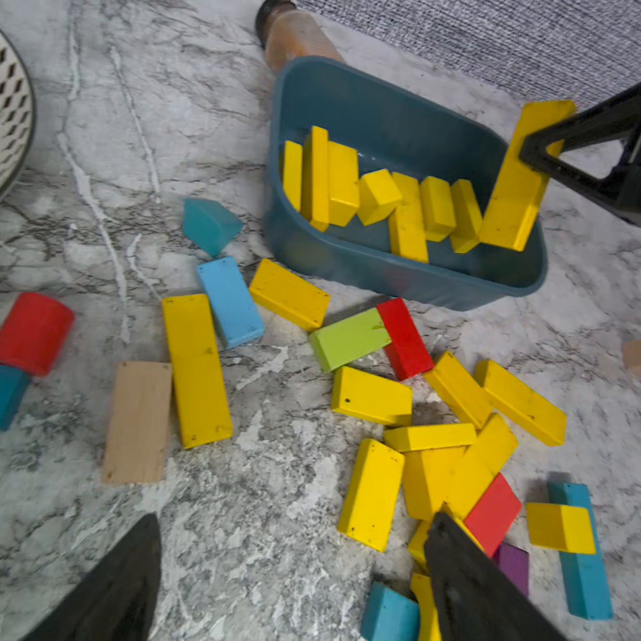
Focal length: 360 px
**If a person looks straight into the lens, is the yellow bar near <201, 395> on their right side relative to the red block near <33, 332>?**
no

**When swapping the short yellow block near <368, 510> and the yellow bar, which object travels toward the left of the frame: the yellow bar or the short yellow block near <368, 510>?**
the short yellow block

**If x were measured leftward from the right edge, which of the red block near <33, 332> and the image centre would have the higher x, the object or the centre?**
the object

